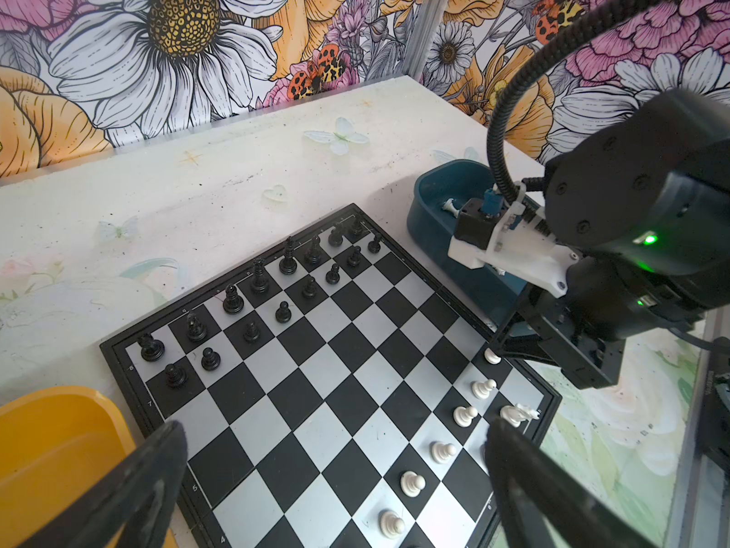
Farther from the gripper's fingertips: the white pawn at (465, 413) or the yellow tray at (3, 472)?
the yellow tray

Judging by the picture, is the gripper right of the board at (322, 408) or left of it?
right

